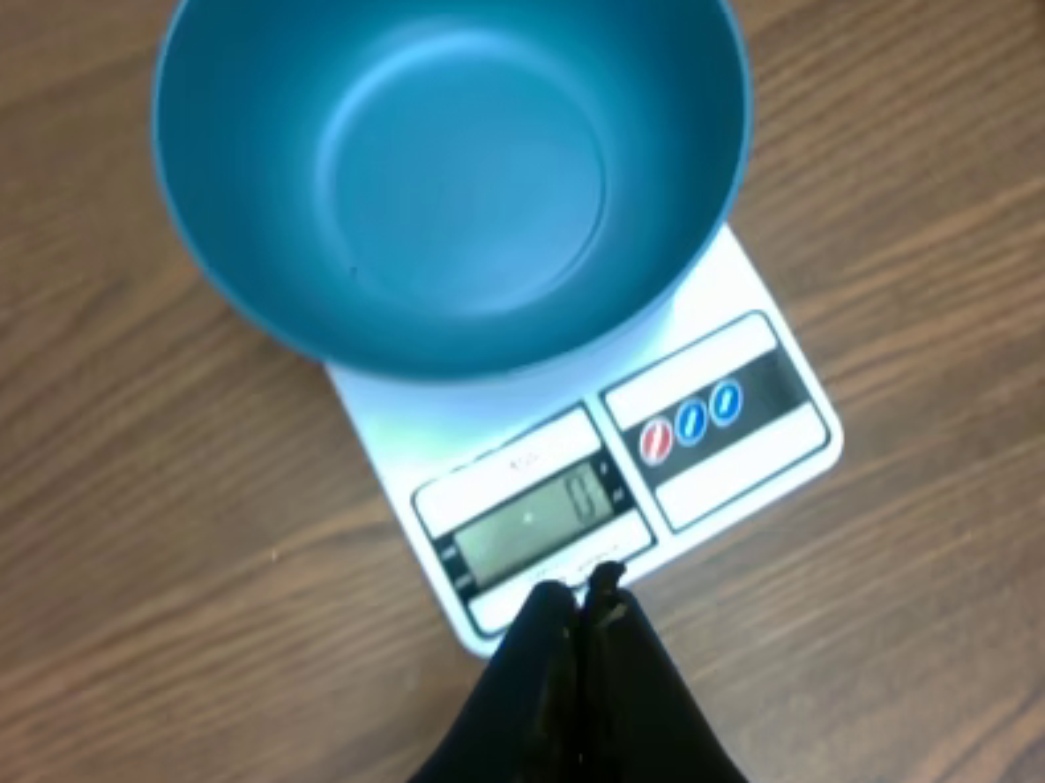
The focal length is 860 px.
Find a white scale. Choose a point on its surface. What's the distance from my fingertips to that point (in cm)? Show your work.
Where the fingertips would meet: at (584, 627), depth ~ 9.5 cm
White scale: at (580, 464), depth ~ 29.7 cm
Ahead = object depth - fingertip depth = 29.7 - 9.5 = 20.2 cm
Right of the fingertips ~ -0.3 cm
Down from the fingertips ~ 1.5 cm
Total distance = sqrt(ahead**2 + right**2 + down**2) = sqrt(20.2**2 + (-0.3)**2 + 1.5**2) = 20.3 cm
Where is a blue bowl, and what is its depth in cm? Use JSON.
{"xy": [459, 104], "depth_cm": 30.4}
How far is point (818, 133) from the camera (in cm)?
35.5
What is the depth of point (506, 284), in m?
0.292
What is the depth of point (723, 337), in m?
0.308
